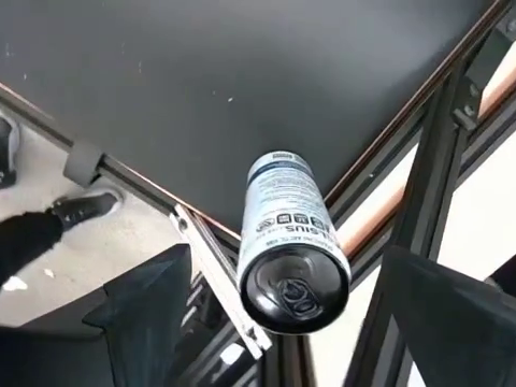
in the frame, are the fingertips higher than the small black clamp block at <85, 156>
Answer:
No.
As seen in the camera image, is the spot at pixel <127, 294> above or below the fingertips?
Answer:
In the camera image, the spot at pixel <127, 294> is below the fingertips.
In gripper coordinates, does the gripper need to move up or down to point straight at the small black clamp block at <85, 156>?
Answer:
It's down.
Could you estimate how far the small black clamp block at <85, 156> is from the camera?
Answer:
I'd estimate 30.9 cm.
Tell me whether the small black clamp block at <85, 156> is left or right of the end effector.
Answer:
Going by the photo, left.
